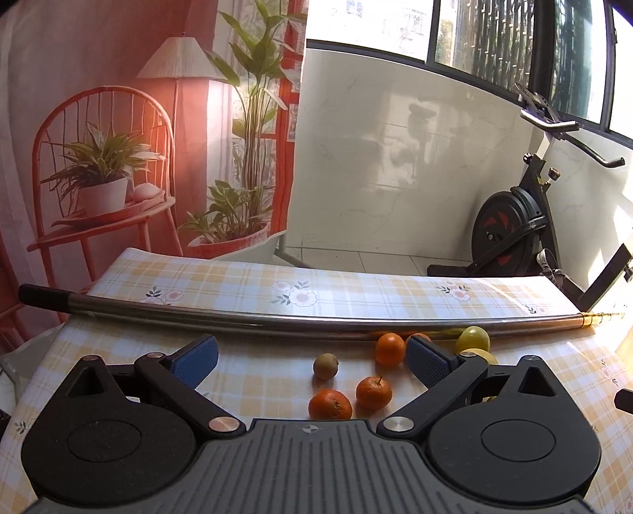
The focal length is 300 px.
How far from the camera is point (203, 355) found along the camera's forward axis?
0.119m

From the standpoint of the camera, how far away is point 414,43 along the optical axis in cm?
110.5

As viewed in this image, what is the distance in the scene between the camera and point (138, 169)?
665 mm

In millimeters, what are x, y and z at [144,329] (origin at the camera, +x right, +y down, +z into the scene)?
(-205, 75, 319)

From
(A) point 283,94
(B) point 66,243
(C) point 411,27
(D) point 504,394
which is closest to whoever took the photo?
(D) point 504,394

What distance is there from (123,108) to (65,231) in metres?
0.349

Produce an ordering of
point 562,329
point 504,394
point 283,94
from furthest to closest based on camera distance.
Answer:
point 283,94, point 562,329, point 504,394

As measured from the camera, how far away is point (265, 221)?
1125mm

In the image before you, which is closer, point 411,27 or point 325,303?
point 325,303

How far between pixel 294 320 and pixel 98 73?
28.49 inches

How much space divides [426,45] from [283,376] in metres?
1.602

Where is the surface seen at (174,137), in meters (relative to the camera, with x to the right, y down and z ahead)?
(-0.381, -0.364, 0.708)

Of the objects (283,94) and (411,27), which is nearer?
(283,94)

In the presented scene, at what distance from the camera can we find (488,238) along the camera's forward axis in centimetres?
126.2

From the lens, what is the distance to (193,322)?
1.058 ft

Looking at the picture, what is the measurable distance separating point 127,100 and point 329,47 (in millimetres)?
969

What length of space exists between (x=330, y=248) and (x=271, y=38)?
1050mm

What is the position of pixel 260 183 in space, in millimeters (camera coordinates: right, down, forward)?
(-183, -305, 1029)

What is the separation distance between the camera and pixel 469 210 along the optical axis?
1462 mm

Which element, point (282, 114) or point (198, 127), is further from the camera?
point (282, 114)

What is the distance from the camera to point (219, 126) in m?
0.799

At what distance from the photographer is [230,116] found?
0.811 metres

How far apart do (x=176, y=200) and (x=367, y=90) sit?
3.083ft
